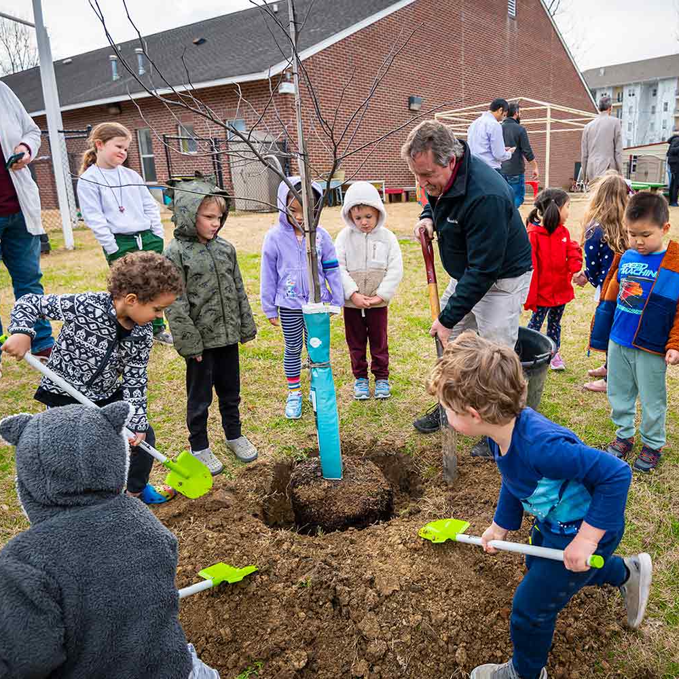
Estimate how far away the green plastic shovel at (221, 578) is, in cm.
258.8
